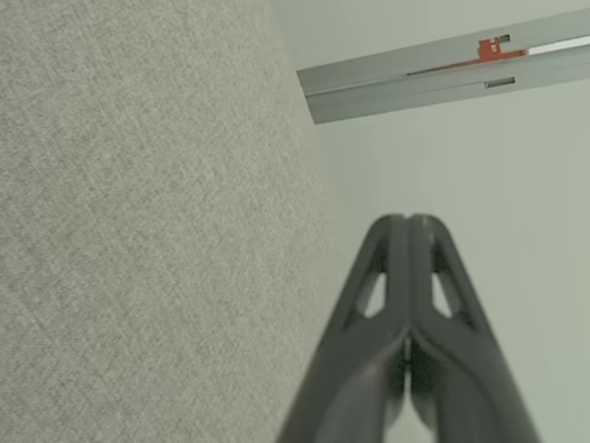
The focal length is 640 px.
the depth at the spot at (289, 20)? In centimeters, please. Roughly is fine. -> 73 cm
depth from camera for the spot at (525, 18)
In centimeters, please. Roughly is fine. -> 65 cm
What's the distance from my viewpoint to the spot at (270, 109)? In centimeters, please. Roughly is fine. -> 37 cm
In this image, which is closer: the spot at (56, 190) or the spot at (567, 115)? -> the spot at (56, 190)
